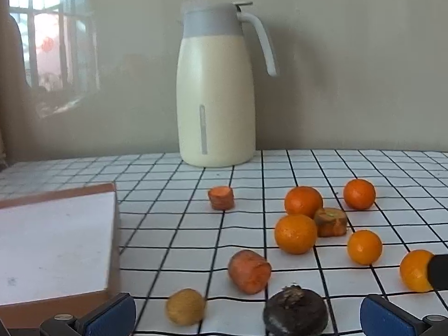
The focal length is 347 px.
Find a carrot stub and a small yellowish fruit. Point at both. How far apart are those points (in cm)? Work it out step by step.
Carrot stub: at (249, 271), depth ≈ 25.6 cm
Small yellowish fruit: at (186, 306), depth ≈ 22.4 cm
Gap in the image plane ≈ 4.7 cm
Depth gap = 25.6 - 22.4 = 3.2 cm
Total distance = sqrt(gap in the image plane^2 + depth gap^2) = sqrt(4.7^2 + 3.2^2) = 5.7 cm
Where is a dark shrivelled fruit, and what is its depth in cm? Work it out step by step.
Pixel: (295, 314)
Edge pixels: (267, 300), (324, 329)
Apparent span = sqrt((324 - 267)^2 + (329 - 300)^2) = 64 px
Real span ≈ 4.2 cm
Distance from the camera = focal length * real span / apparent span = 347 * 4.2 / 64 = 22.8 cm
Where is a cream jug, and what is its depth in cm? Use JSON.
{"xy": [216, 88], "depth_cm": 51.0}
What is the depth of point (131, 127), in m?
0.675
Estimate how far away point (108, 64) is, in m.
0.623
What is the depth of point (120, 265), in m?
0.299
